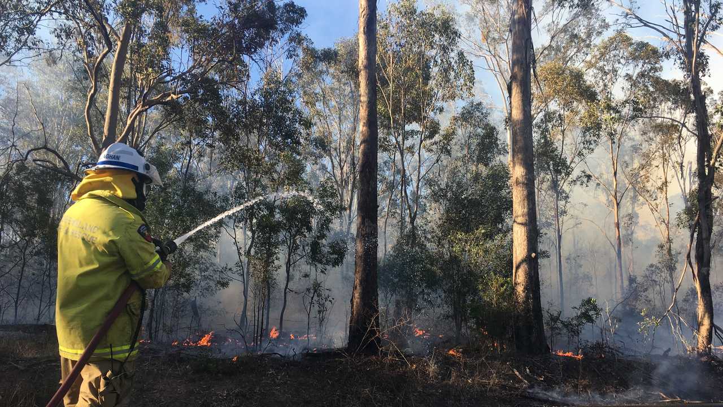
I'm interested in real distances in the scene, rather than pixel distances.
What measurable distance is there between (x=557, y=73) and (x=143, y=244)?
69.0 ft

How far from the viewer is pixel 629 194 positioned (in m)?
47.2

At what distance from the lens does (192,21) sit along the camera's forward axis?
1168cm

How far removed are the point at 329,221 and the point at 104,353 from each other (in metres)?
10.1

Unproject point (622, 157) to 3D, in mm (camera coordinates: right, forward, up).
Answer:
(34978, 52969, 6164)

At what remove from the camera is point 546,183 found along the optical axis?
3978cm

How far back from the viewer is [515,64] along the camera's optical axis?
26.8 ft

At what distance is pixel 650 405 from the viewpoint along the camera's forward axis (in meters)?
3.71

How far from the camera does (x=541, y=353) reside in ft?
21.8

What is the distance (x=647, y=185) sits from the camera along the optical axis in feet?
90.4

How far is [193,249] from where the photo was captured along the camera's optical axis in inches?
560

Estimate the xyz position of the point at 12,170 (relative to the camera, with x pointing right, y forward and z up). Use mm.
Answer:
(-13695, 15508, 1273)

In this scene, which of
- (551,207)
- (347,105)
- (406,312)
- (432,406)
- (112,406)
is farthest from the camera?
(551,207)

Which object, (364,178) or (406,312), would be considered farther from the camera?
(406,312)

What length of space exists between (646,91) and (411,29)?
13.2m

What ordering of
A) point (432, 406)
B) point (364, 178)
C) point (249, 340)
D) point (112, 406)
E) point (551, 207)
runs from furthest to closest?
point (551, 207), point (249, 340), point (364, 178), point (432, 406), point (112, 406)

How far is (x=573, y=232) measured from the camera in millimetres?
57000

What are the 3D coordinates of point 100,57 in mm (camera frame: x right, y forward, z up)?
(-6934, 10523, 3884)

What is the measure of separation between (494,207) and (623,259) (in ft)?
171

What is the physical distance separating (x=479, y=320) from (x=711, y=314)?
5.56 meters

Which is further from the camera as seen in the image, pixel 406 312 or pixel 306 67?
pixel 306 67

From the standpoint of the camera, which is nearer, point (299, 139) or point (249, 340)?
point (299, 139)

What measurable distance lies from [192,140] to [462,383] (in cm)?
1356
